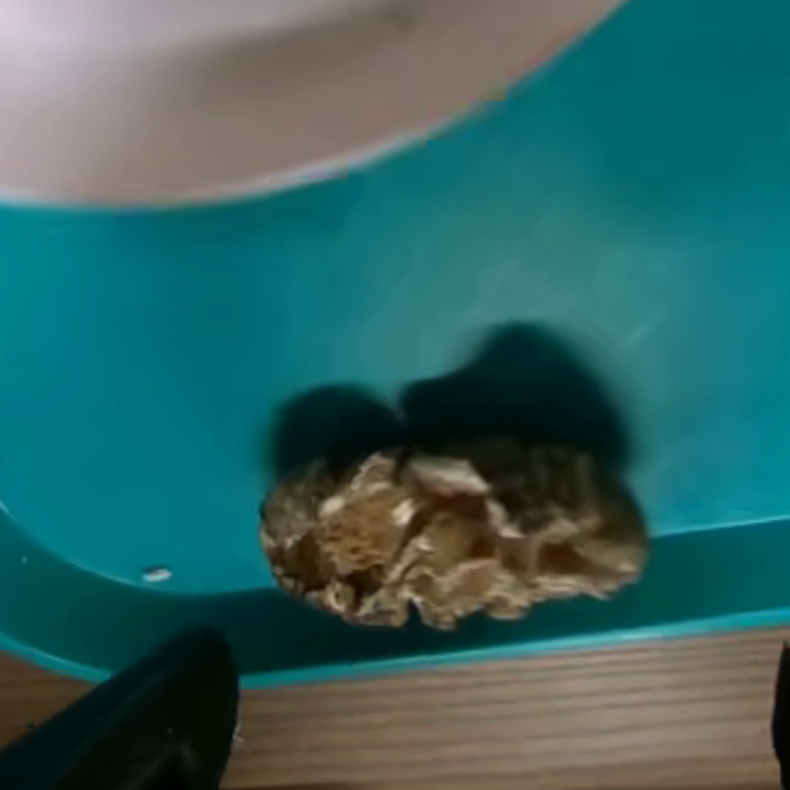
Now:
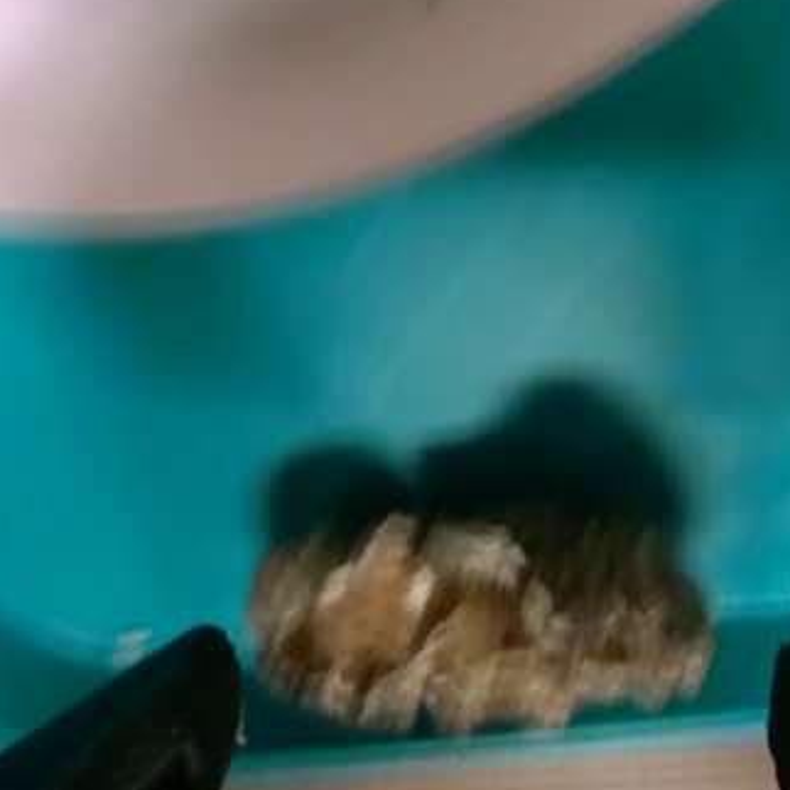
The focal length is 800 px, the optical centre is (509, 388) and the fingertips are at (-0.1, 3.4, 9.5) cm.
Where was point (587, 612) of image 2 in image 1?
[535, 524]
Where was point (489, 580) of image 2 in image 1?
[456, 503]
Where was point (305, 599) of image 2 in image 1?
[303, 528]
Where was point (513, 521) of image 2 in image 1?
[474, 456]
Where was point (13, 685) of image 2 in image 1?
[58, 606]
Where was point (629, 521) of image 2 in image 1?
[568, 450]
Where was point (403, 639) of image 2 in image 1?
[389, 554]
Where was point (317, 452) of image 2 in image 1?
[315, 393]
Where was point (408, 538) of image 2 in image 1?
[387, 474]
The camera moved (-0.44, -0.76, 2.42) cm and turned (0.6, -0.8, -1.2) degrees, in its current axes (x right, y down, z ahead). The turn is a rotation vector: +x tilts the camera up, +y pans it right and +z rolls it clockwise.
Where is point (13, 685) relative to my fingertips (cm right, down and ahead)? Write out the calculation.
In image 1: (58, 606)
Lens distortion: small
Without the rotation = (58, 606) rotated by (-0.6, 0.8, 1.2) degrees = (67, 604)
Disparity in y = 604 - 685 = -81 px
Pixels from centre = 604 - 388 = 216 px
Depth = (focal length * move down - pixels from centre * move ahead) / disparity = (800 * (-0.76) - 216 * 2.42) / (-81) = (-608 - 522.72) / (-81) = -1130.72 / (-81) = 14.0 cm
Right of the camera ≈ -8.8 cm
Down from the camera ≈ 5.3 cm
From the fingertips = (right, down, depth) - fingertips = (-8.8, 5.3, 14.0) - (-0.1, 3.4, 9.5) = (-8.7, 1.9, 4.5) cm
Is that point where the fingertips would close? no
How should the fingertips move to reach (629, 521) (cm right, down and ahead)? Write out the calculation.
In image 1: (568, 450)
Lens distortion: small
Without the rotation = (568, 450) rotated by (-0.6, 0.8, 1.2) degrees = (578, 460)
Disparity in y = 460 - 521 = -61 px
Pixels from centre = 460 - 388 = 72 px
Depth = (focal length * move down - pixels from centre * move ahead) / disparity = (800 * (-0.76) - 72 * 2.42) / (-61) = (-608 - 174.24) / (-61) = -782.24 / (-61) = 12.8 cm
Right of the camera = (x - centre x) * depth / focal length = (629 - 509) * 12.8 / 800 = 1.9 cm
Down from the camera = (y - centre y) * depth / focal length = (521 - 388) * 12.8 / 800 = 2.1 cm
From the fingertips = (right, down, depth) - fingertips = (1.9, 2.1, 12.8) - (-0.1, 3.4, 9.5) = (2.0, -1.3, 3.3) cm
Is that point where the fingertips would close? no
